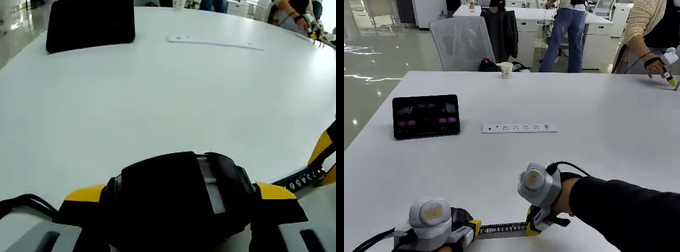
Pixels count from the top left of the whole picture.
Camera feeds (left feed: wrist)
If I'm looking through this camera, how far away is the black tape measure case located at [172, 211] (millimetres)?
I'd estimate 66 mm.

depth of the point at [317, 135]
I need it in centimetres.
21.4 cm from the camera.

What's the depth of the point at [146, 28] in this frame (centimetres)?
Estimated at 49.7 cm.

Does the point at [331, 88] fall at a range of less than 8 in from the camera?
no

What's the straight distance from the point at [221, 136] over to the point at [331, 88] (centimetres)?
I get 44.9 cm.

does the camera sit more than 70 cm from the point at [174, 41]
no

